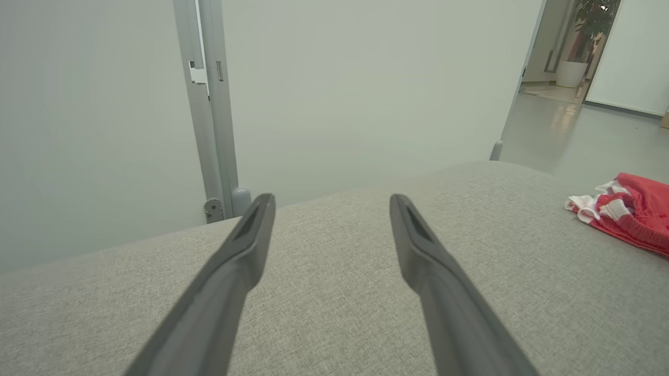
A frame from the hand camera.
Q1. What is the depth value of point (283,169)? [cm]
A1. 66.1 centimeters

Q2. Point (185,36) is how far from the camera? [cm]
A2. 45.2 centimeters

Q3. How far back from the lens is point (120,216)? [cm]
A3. 50.5 centimeters

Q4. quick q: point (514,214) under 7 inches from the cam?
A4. no

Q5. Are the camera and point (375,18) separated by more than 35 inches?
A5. no

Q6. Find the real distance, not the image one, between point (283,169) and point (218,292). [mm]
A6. 606 millimeters

